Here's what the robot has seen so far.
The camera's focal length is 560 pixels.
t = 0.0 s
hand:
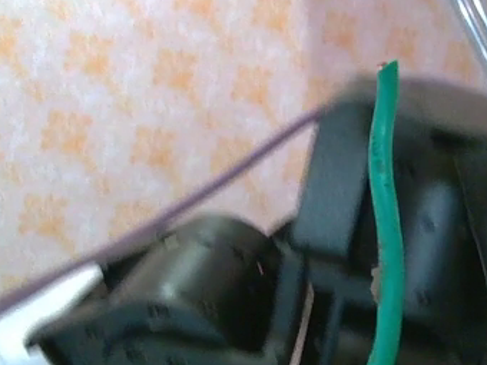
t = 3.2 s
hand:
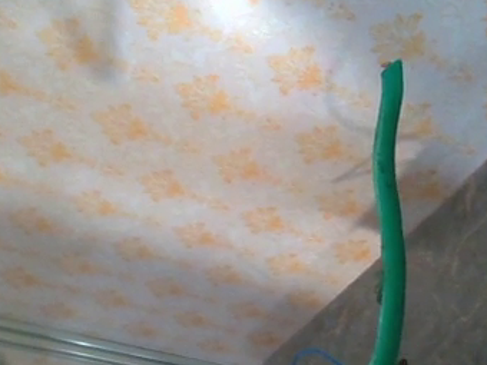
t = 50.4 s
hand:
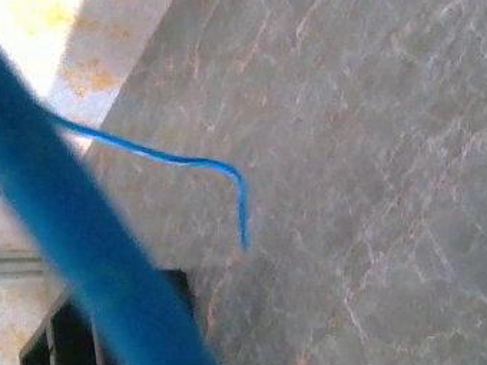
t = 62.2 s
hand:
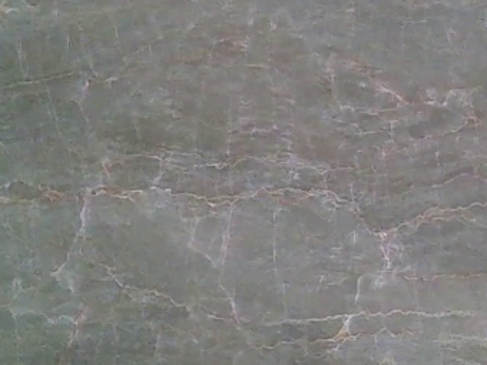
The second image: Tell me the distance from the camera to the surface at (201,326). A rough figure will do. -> Roughly 89 centimetres.
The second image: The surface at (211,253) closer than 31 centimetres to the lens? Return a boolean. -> false
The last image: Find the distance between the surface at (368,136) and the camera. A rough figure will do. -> It's about 28 centimetres away.
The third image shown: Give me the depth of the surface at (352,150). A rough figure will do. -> It's about 30 centimetres away.
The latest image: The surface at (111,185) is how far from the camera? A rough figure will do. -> 29 centimetres or so.
